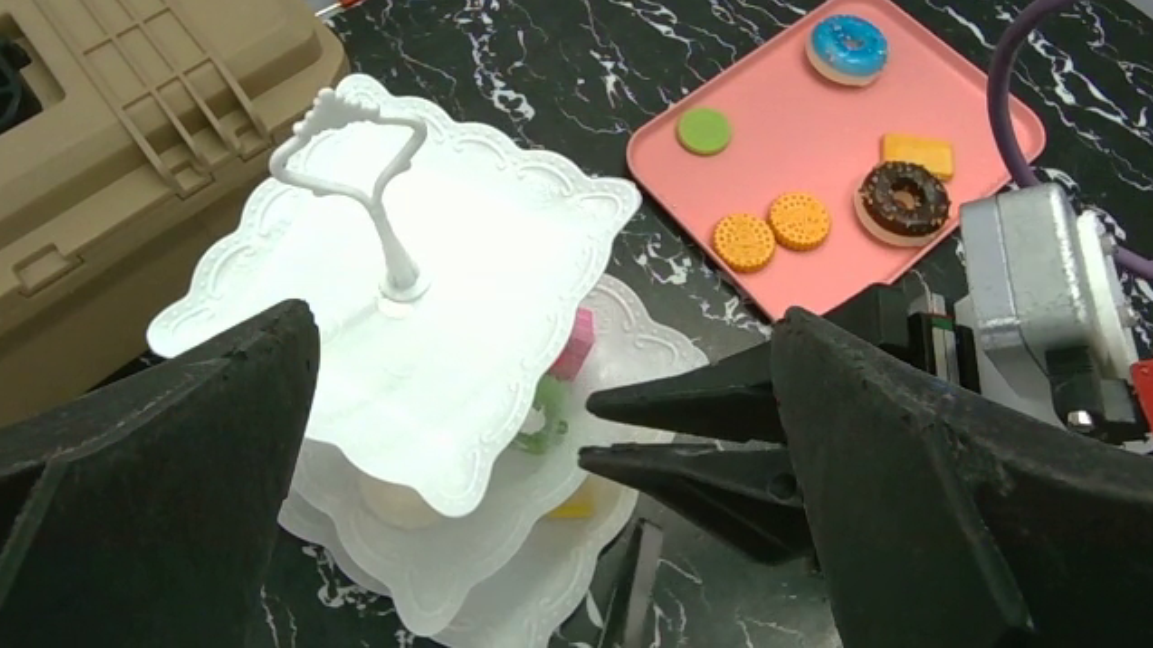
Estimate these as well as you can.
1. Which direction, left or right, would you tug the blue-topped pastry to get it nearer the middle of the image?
left
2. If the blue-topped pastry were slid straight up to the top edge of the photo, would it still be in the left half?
no
